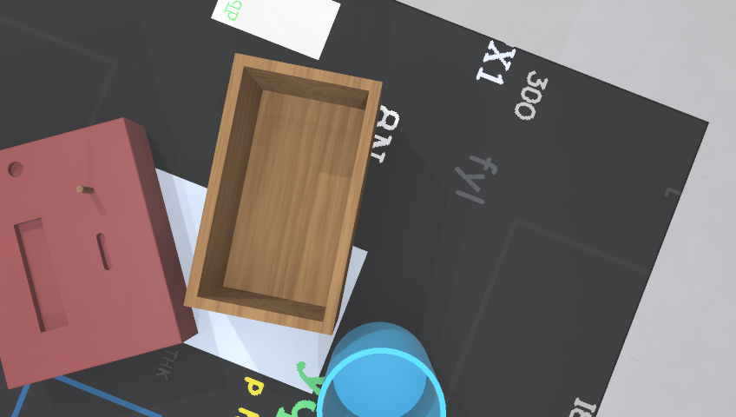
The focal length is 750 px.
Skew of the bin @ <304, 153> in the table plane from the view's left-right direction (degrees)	79
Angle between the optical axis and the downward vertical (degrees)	1
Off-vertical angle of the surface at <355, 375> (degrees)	90
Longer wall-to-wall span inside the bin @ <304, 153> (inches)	5
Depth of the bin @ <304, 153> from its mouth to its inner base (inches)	3
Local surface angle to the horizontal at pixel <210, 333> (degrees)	0
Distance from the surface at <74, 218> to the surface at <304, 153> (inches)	6
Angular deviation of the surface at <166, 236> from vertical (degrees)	0
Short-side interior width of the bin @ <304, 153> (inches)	3
